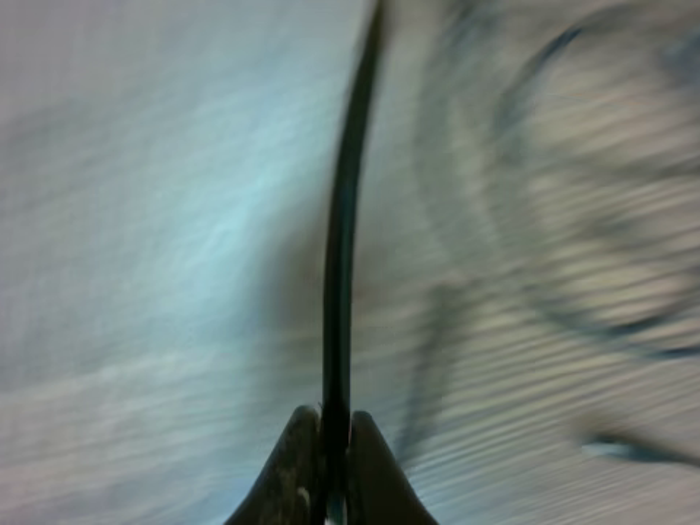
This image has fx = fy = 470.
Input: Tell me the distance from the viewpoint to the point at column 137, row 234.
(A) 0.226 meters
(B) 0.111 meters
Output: (A) 0.226 meters
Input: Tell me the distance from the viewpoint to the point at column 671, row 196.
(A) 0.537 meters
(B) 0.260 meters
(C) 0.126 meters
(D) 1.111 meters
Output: (B) 0.260 meters
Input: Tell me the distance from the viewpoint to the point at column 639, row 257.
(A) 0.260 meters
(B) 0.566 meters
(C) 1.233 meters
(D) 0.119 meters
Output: (A) 0.260 meters
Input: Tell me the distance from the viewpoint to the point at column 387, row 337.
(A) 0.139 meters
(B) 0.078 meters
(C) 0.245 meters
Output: (C) 0.245 meters
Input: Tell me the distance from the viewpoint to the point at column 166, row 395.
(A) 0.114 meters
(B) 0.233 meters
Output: (B) 0.233 meters
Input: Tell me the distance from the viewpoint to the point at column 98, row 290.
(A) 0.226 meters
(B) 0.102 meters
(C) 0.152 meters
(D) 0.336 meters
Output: (A) 0.226 meters
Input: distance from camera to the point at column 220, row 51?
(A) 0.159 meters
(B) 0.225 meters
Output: (B) 0.225 meters
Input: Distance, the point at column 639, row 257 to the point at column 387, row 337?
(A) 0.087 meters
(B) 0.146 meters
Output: (B) 0.146 meters
